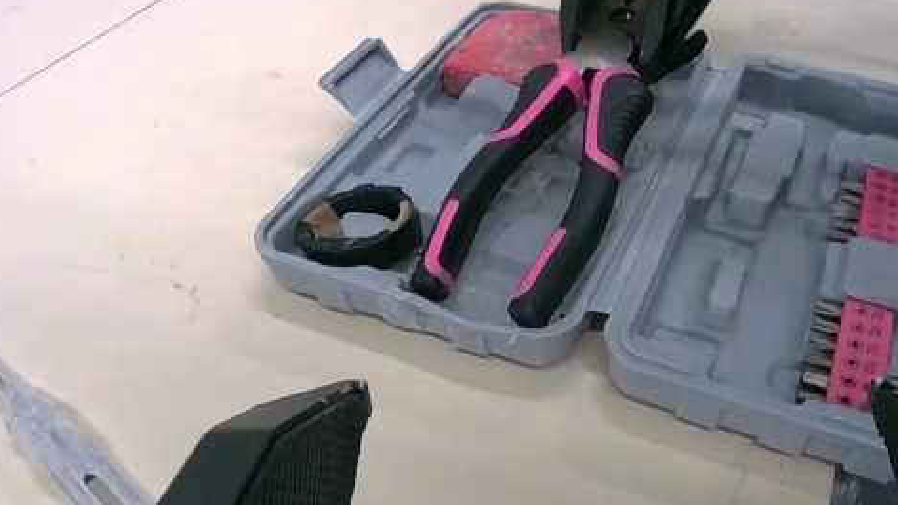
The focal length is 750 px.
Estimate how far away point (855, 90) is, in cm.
32.6
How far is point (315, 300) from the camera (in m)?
0.263
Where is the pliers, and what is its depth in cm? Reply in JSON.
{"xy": [597, 79], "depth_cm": 26.2}
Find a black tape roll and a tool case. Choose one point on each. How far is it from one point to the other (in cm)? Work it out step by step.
Black tape roll: at (323, 241), depth ≈ 25.5 cm
Tool case: at (708, 275), depth ≈ 25.9 cm
Difference across the image ≈ 13.3 cm
Depth difference = 25.9 - 25.5 = 0.4 cm
Total distance = √(difference across the image² + depth difference²) = √(13.3² + 0.4²) = 13.3 cm
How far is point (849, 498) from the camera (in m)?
0.222
